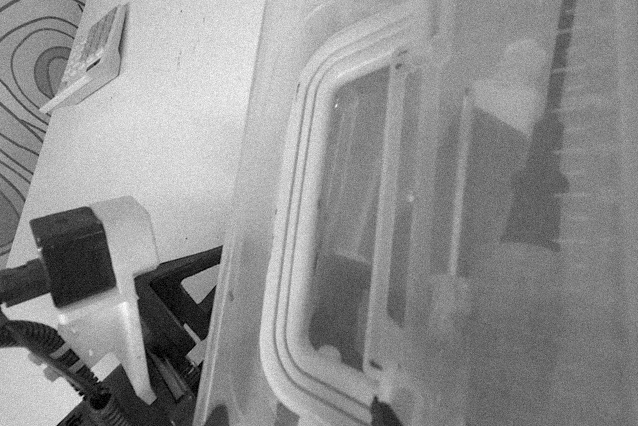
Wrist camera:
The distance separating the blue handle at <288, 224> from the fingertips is 56 mm.
